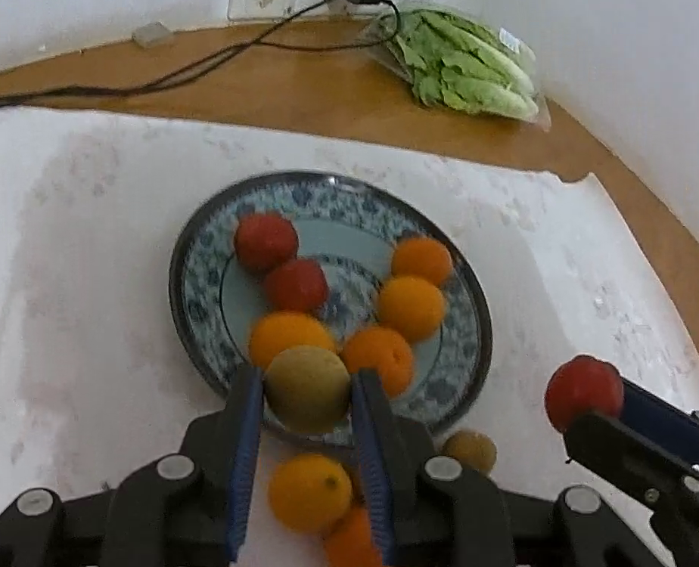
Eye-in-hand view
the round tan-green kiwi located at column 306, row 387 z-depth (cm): 11.6
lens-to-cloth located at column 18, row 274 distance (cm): 19.2
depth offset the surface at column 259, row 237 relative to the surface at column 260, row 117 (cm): -12.4
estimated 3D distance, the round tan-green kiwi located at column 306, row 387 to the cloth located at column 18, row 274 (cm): 17.5
